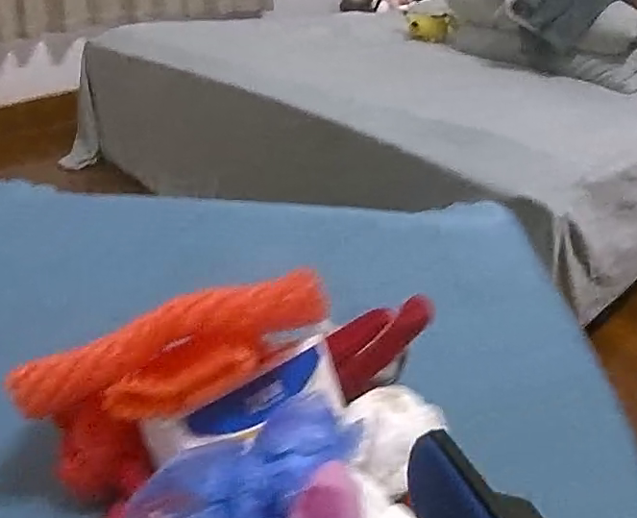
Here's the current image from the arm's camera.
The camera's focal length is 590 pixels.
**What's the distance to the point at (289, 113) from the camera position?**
120.3 centimetres

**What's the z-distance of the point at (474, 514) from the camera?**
9.0 centimetres

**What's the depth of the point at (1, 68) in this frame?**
212.6 centimetres

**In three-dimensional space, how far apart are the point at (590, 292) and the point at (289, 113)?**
70.3 centimetres

